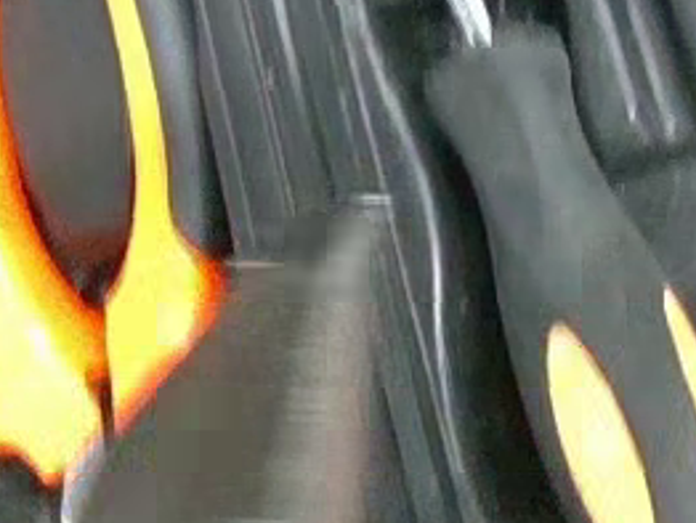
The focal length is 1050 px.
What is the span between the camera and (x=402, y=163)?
13.7 centimetres

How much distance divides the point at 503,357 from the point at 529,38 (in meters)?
0.04

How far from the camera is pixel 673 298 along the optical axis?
121 millimetres

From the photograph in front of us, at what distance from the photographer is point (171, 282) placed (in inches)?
5.68

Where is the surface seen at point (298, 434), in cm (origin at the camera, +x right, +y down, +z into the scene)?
(-0.5, 1.7, 10.8)

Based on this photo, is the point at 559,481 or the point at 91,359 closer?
the point at 559,481

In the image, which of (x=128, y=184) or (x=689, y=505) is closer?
(x=689, y=505)

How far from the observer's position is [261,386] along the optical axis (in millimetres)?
118

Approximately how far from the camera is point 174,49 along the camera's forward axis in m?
0.15

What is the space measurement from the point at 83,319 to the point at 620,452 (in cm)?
7.7

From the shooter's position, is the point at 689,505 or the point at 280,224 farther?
the point at 280,224

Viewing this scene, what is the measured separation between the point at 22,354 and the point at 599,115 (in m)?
0.08

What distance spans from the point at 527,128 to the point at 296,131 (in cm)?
3.2

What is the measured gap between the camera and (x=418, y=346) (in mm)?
133

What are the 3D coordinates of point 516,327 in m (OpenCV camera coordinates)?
(0.020, 0.008, 0.126)

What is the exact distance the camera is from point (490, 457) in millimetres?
130

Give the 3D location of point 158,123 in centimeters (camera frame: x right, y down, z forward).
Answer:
(-2.6, -1.9, 14.8)

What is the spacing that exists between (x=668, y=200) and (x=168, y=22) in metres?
0.07

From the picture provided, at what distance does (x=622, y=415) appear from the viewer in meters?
0.12

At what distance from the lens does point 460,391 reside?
13.2 cm

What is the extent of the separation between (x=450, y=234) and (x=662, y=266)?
0.089ft
